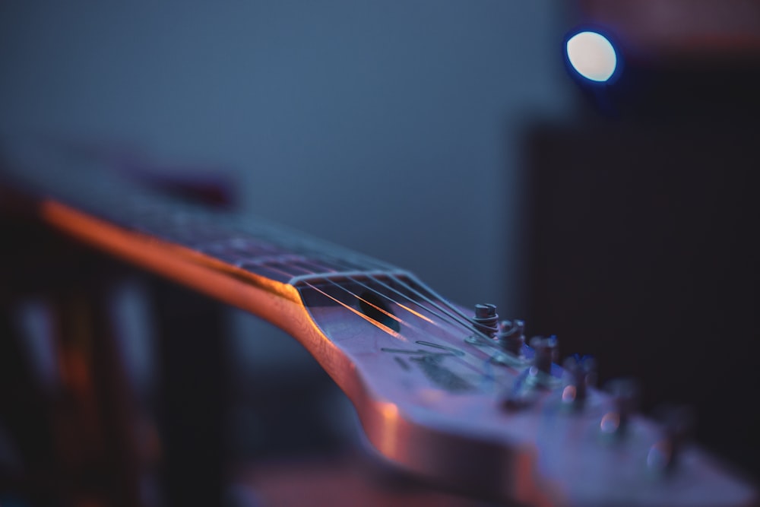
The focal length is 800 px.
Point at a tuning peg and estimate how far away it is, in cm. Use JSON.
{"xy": [670, 437], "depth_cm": 20.0}
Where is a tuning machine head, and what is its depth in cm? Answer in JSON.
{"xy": [620, 406], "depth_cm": 21.3}
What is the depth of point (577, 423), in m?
0.212
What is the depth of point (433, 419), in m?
0.209
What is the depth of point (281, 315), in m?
0.290
